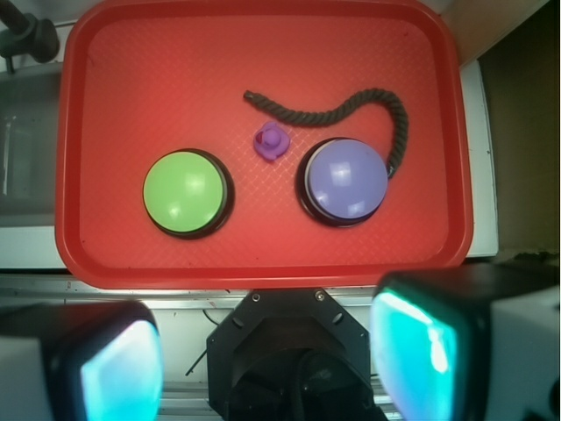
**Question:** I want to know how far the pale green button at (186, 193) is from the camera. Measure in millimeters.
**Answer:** 252 mm.

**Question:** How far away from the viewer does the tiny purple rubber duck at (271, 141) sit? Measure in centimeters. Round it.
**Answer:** 26 cm.

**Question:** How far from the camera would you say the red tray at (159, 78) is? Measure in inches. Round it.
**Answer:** 11 in.

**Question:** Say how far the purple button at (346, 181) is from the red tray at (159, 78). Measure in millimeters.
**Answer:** 215 mm.

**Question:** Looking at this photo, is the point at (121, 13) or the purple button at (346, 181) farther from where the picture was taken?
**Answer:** The point at (121, 13).

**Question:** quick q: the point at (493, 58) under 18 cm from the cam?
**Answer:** No.

